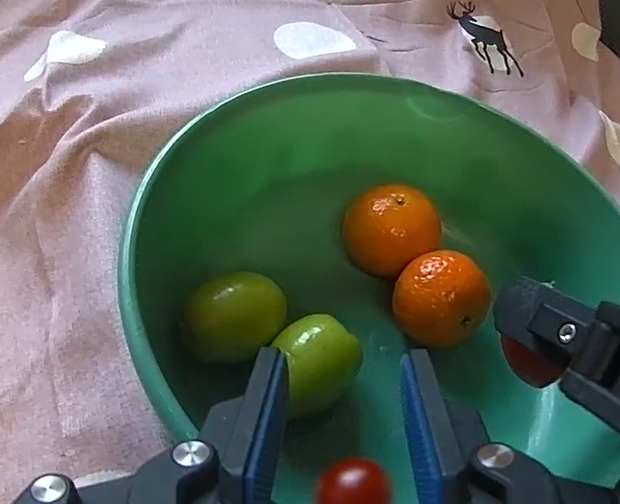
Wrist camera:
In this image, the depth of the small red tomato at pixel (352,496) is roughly 0.135 m.
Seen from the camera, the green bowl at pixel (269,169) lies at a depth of 0.220 m.
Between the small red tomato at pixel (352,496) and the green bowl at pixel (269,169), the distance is 0.145 m.
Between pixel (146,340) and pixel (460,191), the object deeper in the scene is pixel (460,191).
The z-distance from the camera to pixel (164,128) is 0.235 m.
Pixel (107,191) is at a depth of 0.200 m.
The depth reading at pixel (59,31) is 0.296 m.
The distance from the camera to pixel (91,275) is 0.175 m.
